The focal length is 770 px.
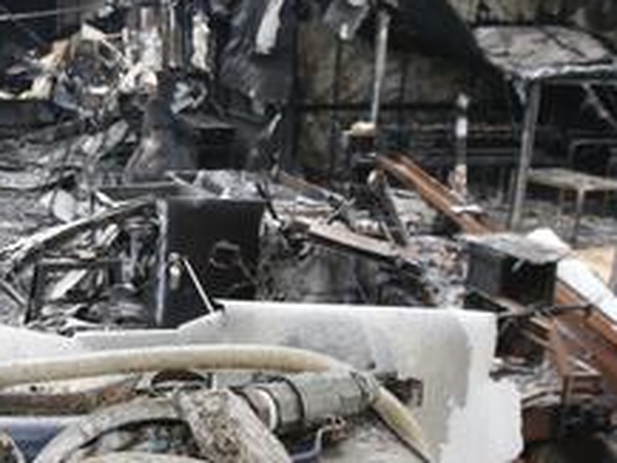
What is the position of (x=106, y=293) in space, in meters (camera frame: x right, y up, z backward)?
(-1.53, -0.48, -5.72)

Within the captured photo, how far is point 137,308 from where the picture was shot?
5430mm

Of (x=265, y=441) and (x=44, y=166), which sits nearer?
(x=265, y=441)

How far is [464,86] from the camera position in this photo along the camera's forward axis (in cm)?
1192

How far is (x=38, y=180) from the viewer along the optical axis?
38.5ft

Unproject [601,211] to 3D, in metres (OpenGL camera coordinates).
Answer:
(3.69, 0.27, -12.22)

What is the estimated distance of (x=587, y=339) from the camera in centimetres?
500

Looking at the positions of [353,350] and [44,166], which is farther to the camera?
[44,166]

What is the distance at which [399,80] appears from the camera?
458 inches

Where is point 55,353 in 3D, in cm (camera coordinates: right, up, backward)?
(-76, -37, -223)

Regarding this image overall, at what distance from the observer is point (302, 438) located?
1939mm

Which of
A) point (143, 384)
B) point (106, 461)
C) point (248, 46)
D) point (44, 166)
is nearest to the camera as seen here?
point (106, 461)

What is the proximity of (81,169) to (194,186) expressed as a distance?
18.8 feet

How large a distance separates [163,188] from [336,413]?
4.66 m

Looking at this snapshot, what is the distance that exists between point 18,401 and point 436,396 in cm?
166

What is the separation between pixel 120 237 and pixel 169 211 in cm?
95

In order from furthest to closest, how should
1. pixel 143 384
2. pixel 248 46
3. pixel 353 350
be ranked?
pixel 248 46 → pixel 353 350 → pixel 143 384

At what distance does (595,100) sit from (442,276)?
5.82 metres

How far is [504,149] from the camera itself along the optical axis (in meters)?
12.0

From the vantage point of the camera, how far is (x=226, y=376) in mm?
2046

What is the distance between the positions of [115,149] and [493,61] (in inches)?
218

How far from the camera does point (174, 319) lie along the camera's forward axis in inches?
195

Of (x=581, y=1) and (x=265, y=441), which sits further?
(x=581, y=1)
